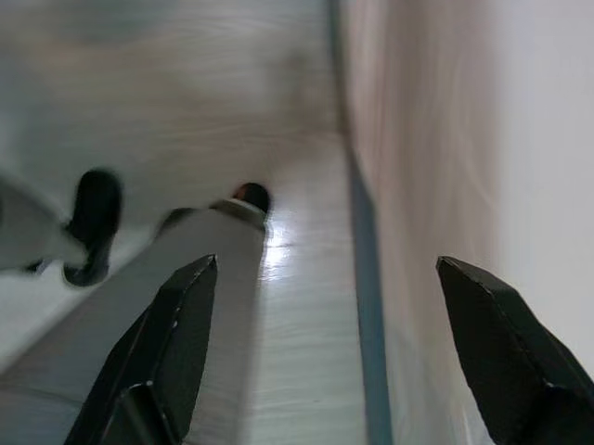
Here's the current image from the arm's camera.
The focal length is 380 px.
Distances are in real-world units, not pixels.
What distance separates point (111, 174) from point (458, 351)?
611 mm
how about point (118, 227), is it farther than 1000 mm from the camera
no
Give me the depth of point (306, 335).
607 mm
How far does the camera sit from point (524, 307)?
82 mm
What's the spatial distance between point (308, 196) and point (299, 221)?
42 mm
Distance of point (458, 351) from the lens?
99 mm
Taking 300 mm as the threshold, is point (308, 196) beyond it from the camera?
yes
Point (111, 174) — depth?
597 mm
